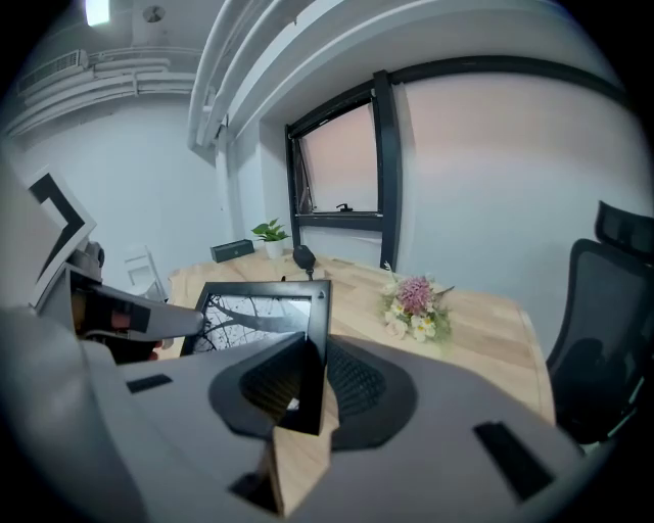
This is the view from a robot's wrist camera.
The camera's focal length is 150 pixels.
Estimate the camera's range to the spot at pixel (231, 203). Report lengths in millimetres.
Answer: 1532 millimetres.
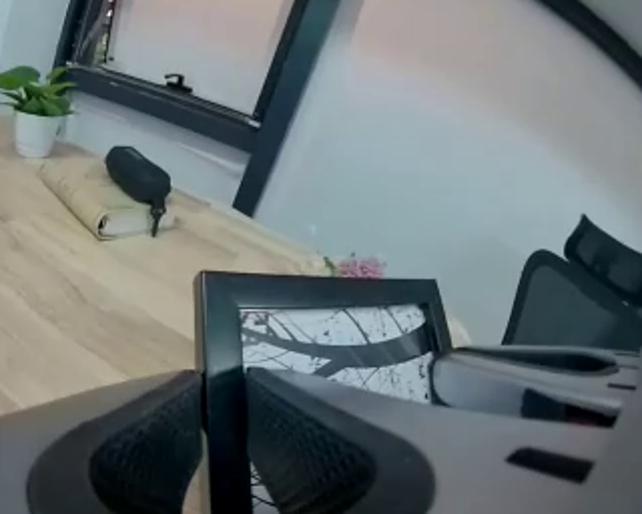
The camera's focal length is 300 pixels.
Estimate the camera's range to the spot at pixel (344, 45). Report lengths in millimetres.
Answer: 843 millimetres.
